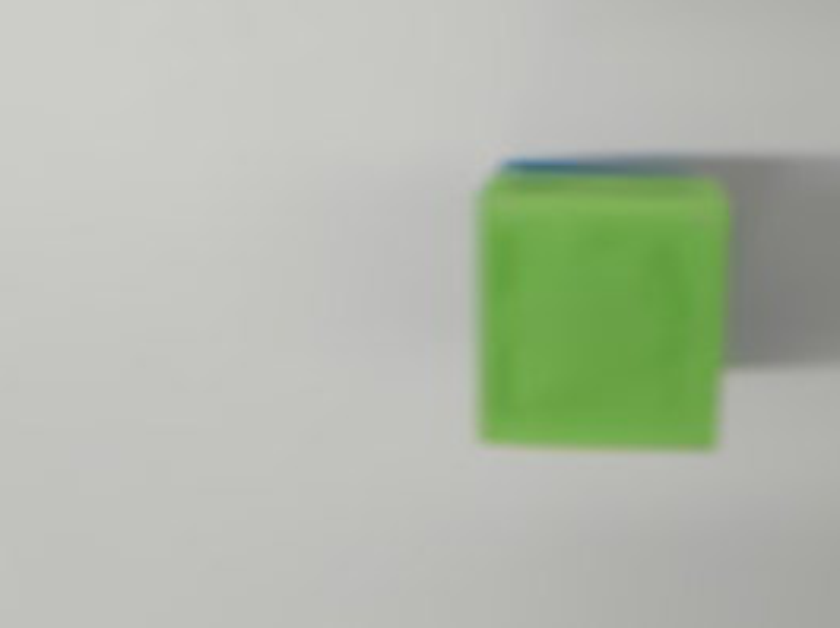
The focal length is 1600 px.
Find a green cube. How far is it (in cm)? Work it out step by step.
Position in the image: (600, 264)
Opposite edges: (483, 307), (724, 307)
Size in the image = 724 - 483 = 241 px
Physical size ≈ 5.2 cm
Distance = focal length × physical size / size in the image = 1600 × 5.2 / 241 = 34.5 cm
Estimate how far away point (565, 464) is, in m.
0.461
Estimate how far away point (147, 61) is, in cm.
43.0
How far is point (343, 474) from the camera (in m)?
0.462
